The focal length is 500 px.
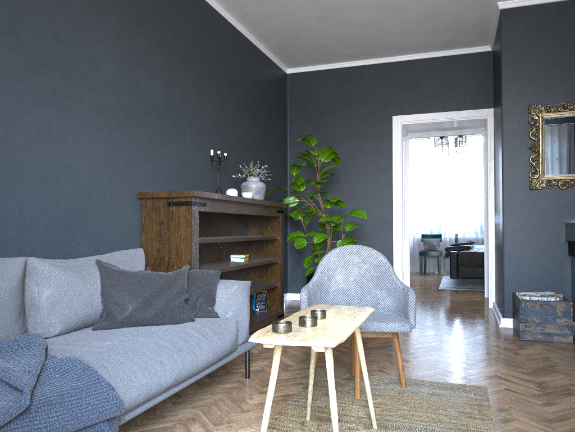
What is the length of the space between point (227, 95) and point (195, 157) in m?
0.92

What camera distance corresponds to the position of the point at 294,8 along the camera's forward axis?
15.5 feet

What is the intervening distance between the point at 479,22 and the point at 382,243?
8.63 ft

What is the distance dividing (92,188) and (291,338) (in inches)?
75.6

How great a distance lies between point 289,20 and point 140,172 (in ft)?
8.12

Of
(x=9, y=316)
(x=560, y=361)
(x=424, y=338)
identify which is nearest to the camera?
(x=9, y=316)

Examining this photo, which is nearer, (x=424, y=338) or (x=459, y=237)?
(x=424, y=338)

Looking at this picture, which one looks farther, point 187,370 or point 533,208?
point 533,208

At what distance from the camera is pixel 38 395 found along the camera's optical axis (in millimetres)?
1519

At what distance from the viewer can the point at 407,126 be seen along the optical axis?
6.46 meters

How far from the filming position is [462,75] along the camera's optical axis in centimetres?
582

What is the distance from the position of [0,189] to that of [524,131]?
13.8 ft

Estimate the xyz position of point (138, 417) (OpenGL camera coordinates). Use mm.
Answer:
(-723, -938, -2416)

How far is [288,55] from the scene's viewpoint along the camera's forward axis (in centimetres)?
601

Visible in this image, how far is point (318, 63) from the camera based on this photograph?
6283mm

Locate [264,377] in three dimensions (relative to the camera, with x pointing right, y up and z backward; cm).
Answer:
(-14, -94, -307)

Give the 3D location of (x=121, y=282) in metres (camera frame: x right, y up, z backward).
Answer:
(-0.83, -0.29, -2.50)

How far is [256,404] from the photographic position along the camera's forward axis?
102 inches

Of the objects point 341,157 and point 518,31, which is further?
point 341,157

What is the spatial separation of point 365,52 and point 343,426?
15.4ft

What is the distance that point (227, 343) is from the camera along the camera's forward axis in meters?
2.61

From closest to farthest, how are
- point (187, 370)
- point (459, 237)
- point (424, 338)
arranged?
point (187, 370)
point (424, 338)
point (459, 237)

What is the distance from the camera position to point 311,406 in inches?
92.6
